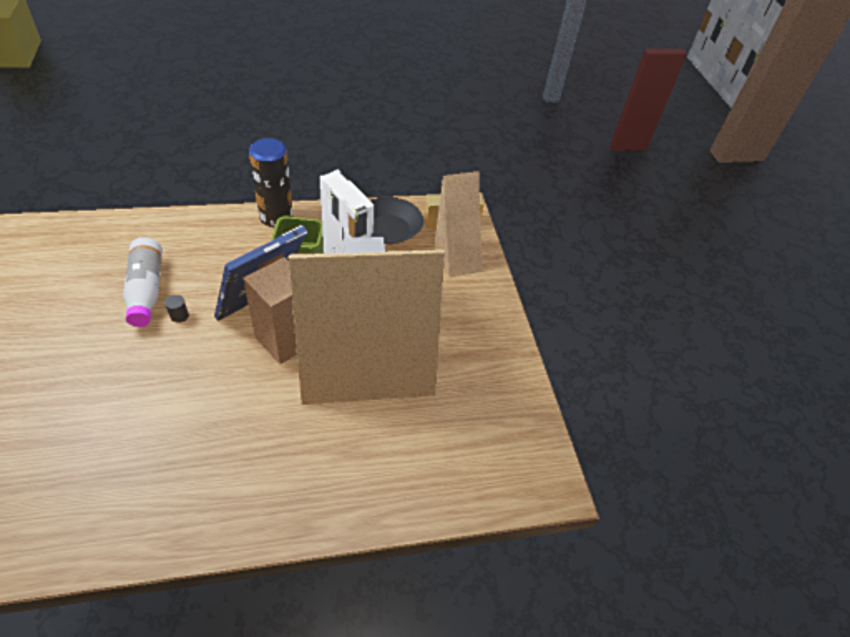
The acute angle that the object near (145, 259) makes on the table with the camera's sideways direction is 79 deg.
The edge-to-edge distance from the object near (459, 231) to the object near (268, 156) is 23.0 centimetres.
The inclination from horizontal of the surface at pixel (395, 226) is 1 deg.
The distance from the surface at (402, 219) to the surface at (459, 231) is 12.6 centimetres.
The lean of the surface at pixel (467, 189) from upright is 29 deg.
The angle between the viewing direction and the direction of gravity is 40 deg.
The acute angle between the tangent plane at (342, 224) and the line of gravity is 0 deg.
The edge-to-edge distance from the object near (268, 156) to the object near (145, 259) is 15.3 centimetres.
